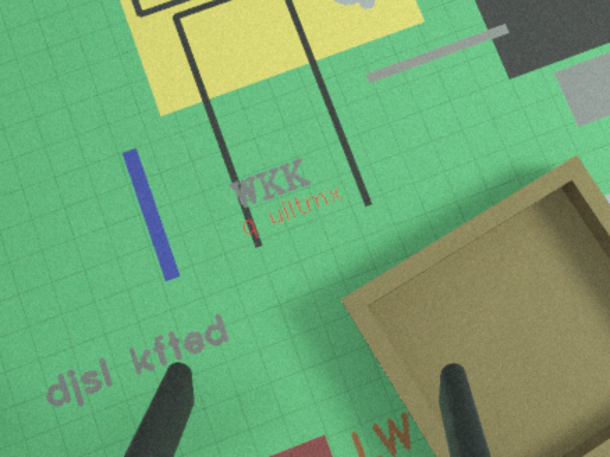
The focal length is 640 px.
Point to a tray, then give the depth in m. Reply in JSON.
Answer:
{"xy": [539, 330], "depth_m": 0.236}

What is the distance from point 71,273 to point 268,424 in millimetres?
96

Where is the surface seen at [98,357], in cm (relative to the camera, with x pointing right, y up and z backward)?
(-7.8, -4.9, -25.1)

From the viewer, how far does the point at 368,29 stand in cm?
26.5

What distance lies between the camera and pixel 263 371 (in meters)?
0.24

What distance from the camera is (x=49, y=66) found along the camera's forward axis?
0.27 metres

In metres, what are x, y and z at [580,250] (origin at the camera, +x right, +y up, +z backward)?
(0.106, -0.008, -0.240)

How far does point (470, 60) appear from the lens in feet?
0.85

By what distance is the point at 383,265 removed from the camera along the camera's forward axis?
24.8cm

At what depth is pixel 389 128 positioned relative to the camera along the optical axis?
25.8cm

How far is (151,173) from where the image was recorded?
262mm

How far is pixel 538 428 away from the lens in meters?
0.23
